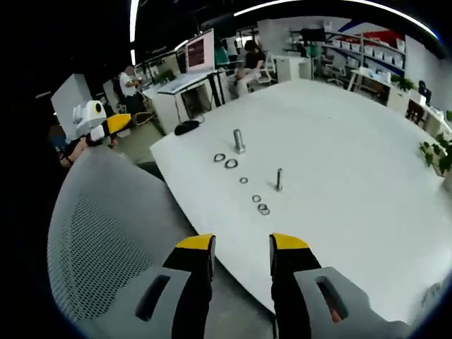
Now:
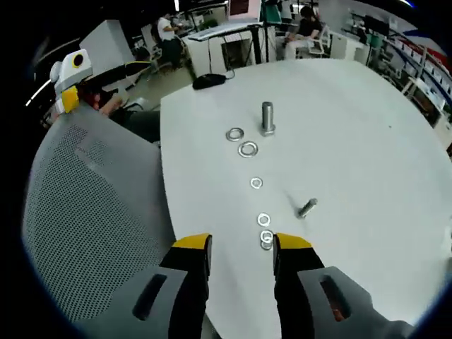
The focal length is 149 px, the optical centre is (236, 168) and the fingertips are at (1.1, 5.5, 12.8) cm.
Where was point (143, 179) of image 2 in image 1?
[156, 208]
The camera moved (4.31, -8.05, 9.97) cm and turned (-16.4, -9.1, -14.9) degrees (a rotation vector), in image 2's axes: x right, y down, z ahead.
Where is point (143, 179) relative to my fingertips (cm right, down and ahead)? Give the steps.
In image 1: (156, 208)
Lens distortion: too large to triangulate
Depth ≈ 24.2 cm
Right of the camera ≈ -17.7 cm
Down from the camera ≈ 2.0 cm
Offset = (right, down, depth) − fingertips = (-17.7, 2.0, 24.2) − (1.1, 5.5, 12.8) = (-18.8, -3.5, 11.4) cm
If I closed now, would that point be between the fingertips? no
